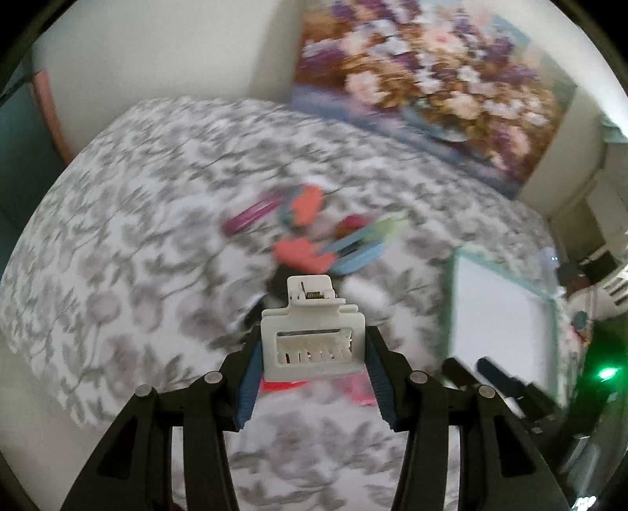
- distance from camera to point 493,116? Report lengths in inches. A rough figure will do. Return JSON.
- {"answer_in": 12}
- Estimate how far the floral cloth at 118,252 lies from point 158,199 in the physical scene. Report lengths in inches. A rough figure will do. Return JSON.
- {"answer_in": 4}
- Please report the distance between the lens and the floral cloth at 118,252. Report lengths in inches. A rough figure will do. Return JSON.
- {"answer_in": 10}
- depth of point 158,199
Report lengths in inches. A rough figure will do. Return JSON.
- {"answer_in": 12}
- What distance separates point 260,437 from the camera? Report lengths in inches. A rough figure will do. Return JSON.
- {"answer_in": 8}
